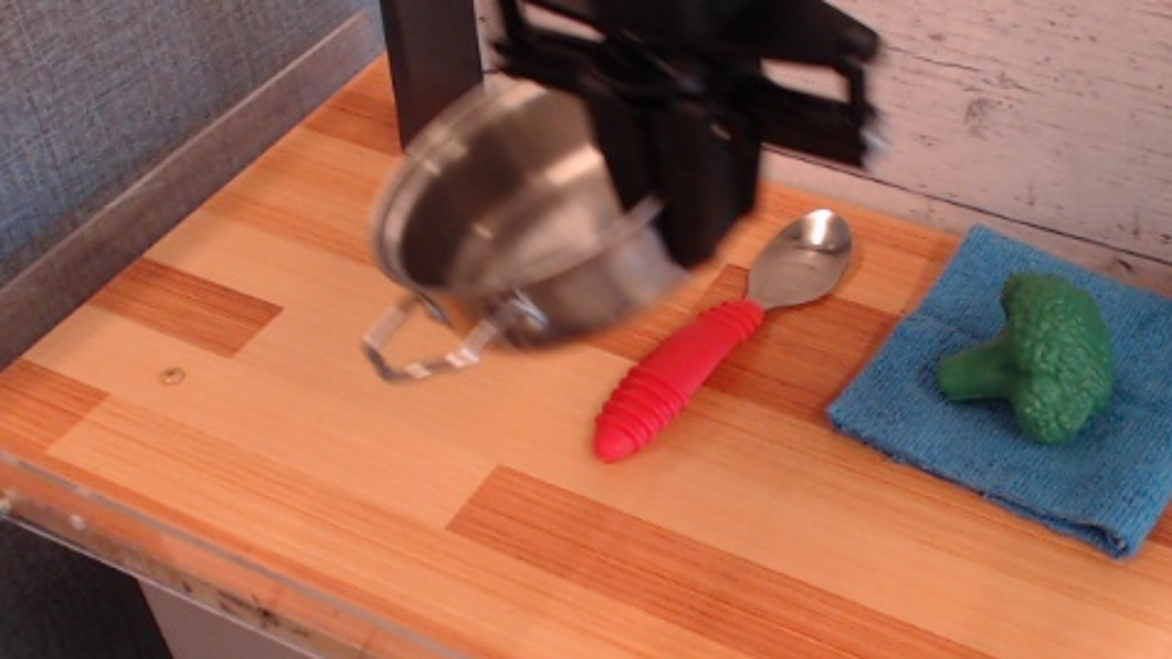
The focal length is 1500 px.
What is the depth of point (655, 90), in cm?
34.9
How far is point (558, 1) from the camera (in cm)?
34.0
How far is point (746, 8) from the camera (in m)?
0.33
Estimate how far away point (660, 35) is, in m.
0.33
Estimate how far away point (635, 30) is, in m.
0.33
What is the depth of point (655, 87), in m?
0.35
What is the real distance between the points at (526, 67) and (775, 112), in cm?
7.0
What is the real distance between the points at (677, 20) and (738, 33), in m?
0.01
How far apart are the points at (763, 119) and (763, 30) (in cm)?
2.2
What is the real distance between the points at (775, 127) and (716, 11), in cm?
2.9
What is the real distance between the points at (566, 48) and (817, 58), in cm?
7.3
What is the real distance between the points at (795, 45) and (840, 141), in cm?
2.4
